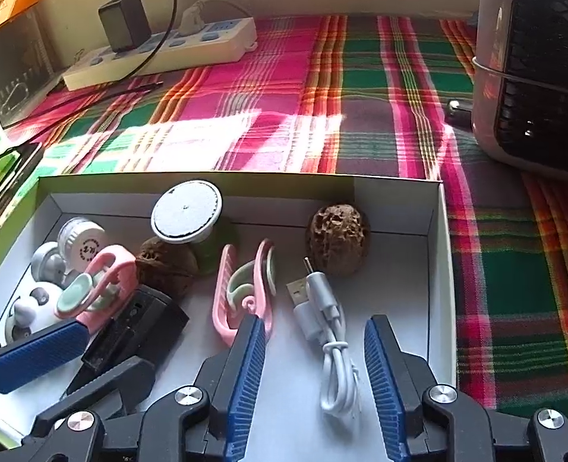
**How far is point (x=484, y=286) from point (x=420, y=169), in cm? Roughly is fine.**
8cm

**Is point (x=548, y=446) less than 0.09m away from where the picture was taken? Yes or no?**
Yes

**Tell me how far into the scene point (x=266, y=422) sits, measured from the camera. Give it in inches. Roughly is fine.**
5in

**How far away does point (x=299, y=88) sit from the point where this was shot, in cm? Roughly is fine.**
28cm

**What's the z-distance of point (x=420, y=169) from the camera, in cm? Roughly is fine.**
20cm

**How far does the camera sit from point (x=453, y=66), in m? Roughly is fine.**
0.28m

